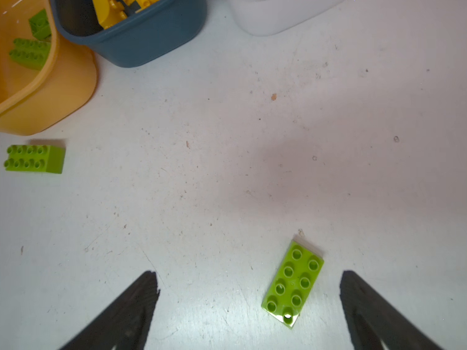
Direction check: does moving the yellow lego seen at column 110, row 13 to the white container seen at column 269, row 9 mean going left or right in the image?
right
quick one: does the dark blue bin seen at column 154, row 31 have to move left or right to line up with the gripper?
right
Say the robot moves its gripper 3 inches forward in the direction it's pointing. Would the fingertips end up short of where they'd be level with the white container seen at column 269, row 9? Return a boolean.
True
